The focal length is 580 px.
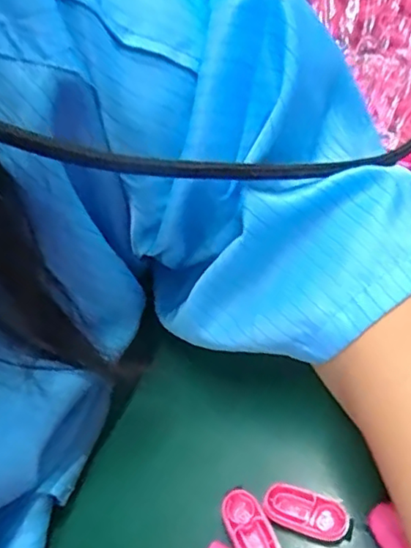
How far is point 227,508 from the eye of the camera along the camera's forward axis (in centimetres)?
22.8

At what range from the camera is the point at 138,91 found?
7.89 inches

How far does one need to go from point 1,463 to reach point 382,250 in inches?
6.10

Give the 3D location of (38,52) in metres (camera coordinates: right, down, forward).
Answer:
(-0.047, -0.062, 0.178)

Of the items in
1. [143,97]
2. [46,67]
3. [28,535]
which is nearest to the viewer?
[46,67]

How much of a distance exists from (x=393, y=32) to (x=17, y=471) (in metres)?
0.326

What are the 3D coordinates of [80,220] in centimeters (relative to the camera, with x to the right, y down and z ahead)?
(-4.2, -1.7, 20.4)

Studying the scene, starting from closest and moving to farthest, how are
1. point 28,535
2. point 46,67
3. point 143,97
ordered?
1. point 46,67
2. point 143,97
3. point 28,535

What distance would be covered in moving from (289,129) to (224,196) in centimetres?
3.4

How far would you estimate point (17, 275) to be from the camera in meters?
0.214

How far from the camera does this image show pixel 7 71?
0.178 meters

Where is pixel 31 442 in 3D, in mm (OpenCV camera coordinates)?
(-62, 61, 210)

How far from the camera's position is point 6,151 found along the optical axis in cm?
18.1

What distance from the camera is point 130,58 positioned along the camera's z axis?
0.197m

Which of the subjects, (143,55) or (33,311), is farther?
(33,311)

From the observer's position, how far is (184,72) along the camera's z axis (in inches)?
8.10

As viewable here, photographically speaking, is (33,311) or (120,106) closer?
(120,106)

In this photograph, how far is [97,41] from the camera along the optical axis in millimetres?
191

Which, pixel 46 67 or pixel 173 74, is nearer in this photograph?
pixel 46 67

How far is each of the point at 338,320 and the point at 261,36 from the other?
3.96 inches

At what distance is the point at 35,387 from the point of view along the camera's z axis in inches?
8.38

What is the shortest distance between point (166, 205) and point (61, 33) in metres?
0.064
